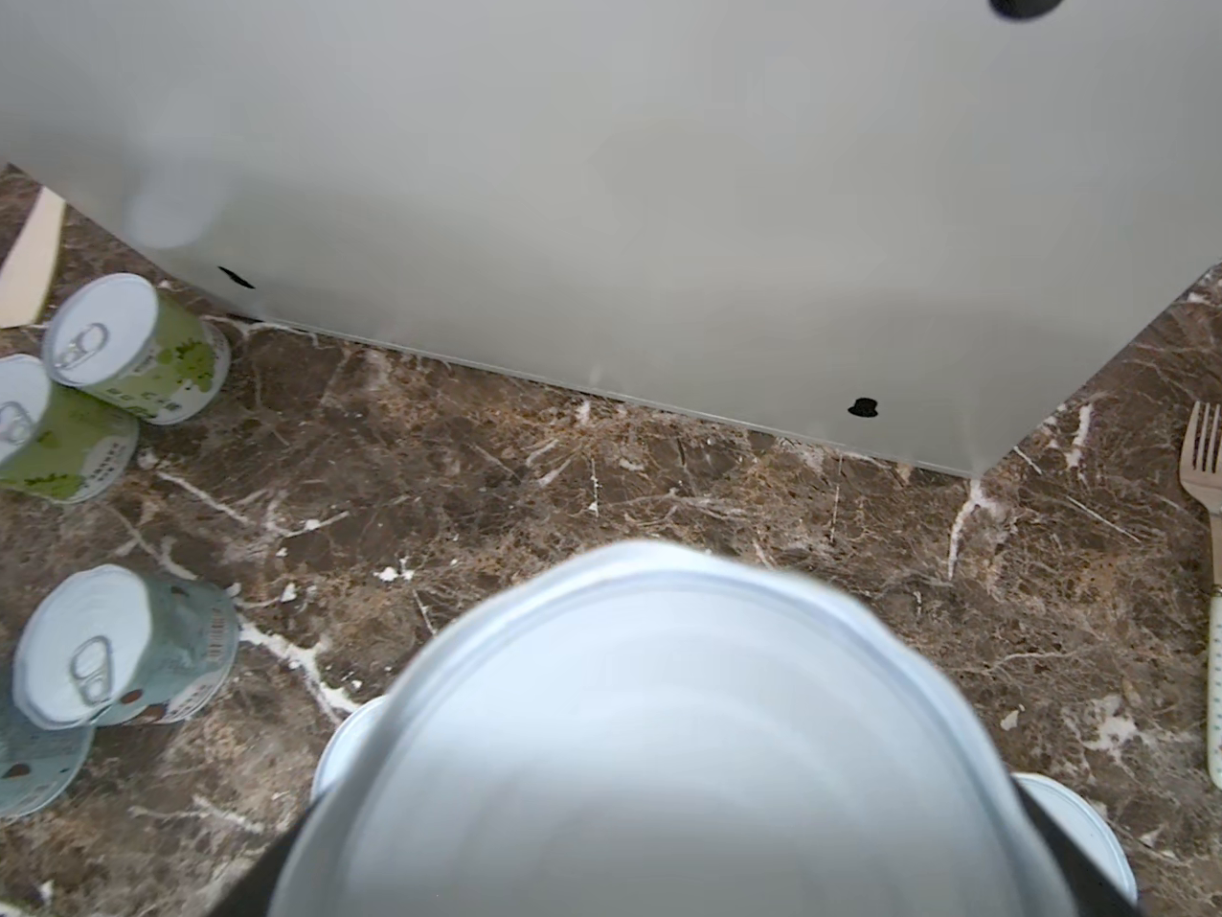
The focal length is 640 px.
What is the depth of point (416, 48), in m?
0.184
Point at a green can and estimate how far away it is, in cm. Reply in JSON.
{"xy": [127, 347], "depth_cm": 39.7}
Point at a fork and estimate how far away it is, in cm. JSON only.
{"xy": [1206, 435], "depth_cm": 35.6}
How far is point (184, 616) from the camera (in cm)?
35.3
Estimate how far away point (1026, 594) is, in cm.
34.1
